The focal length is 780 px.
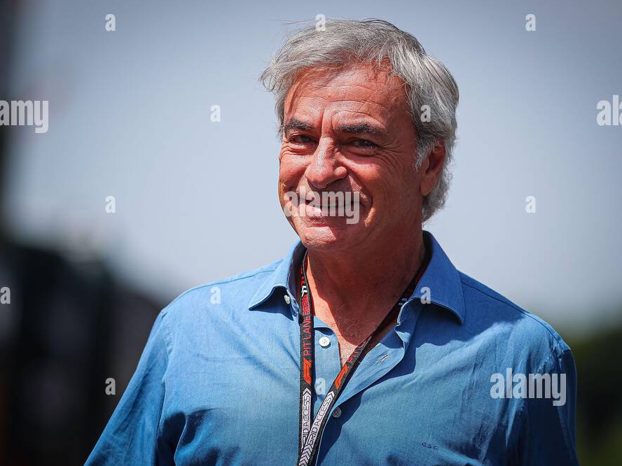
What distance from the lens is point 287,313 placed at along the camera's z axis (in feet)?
9.55

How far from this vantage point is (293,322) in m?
2.88

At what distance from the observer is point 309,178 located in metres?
2.76

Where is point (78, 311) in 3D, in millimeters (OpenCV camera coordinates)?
(-3570, 1201, 11996)

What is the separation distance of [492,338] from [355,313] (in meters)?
0.50

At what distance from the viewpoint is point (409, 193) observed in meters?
2.91

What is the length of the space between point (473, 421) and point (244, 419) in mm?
792

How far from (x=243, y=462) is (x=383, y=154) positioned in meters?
1.20

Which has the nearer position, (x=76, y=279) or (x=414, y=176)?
(x=414, y=176)

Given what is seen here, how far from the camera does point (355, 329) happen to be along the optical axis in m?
2.86

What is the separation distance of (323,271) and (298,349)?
32 centimetres

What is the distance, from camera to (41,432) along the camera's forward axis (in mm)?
11357

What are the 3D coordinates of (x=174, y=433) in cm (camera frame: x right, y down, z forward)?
(-50, 74, 285)

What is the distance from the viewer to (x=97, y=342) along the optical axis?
12474 millimetres

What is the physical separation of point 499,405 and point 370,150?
3.28 feet

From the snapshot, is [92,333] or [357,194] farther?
[92,333]

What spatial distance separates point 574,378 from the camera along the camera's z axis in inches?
113

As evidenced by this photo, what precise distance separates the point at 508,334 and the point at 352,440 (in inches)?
27.0

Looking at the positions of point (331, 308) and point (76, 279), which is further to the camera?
point (76, 279)

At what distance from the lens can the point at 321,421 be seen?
8.76 feet

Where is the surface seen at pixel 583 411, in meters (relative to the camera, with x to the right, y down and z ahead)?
(6.06, 3.97, 17.14)
